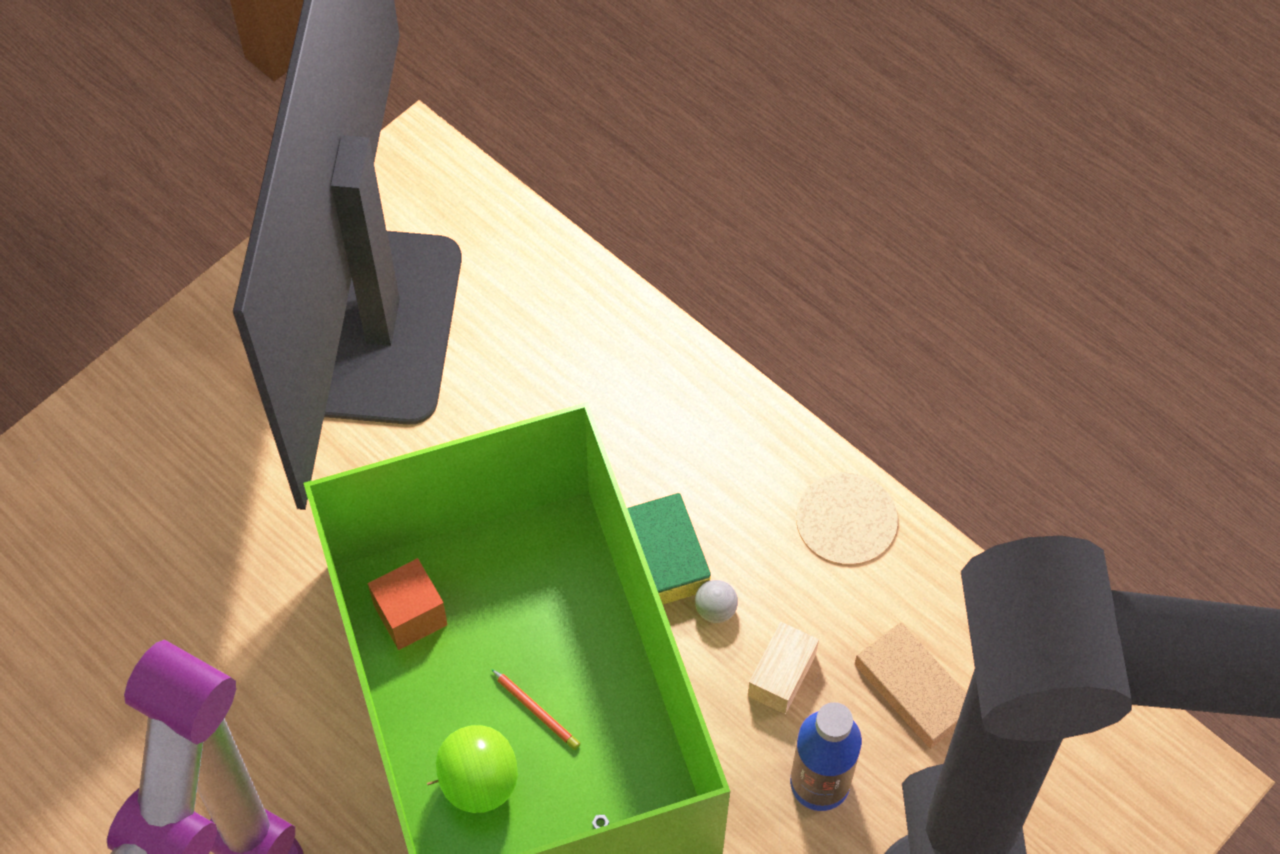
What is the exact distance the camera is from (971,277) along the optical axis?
2.941m

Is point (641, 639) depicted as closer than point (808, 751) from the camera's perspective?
No

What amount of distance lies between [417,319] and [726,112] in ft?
3.707

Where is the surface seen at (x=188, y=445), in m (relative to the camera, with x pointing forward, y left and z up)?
(2.012, 0.440, -0.018)

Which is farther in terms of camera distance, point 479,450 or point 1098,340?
point 1098,340

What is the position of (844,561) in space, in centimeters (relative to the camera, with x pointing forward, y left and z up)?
(194.8, -19.3, -12.7)

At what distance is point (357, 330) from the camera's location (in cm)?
206.3

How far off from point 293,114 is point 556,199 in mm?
1359

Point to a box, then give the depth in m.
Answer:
(913, 683), 1.868 m

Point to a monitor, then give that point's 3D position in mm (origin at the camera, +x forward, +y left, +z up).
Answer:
(337,244), at (1878, 275, 166)

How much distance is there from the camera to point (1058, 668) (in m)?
1.217

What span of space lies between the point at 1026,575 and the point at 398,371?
93.4 cm

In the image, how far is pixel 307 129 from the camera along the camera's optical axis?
1.713m

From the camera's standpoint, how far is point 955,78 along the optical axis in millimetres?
3112

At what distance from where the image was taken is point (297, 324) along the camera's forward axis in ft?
5.709

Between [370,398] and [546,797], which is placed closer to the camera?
[546,797]

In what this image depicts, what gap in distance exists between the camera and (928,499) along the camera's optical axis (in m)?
2.771

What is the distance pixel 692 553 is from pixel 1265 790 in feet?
1.820

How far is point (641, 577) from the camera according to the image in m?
1.792
